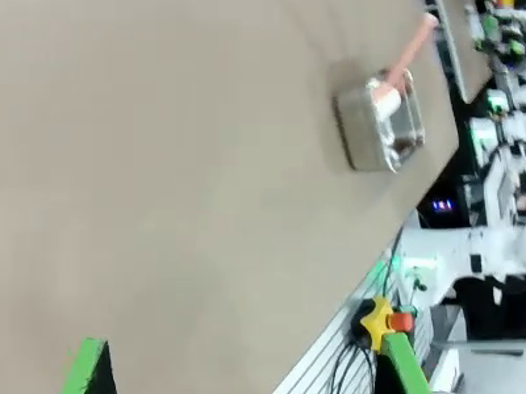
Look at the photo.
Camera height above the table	10.5 inches
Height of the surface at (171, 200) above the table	0.0 inches
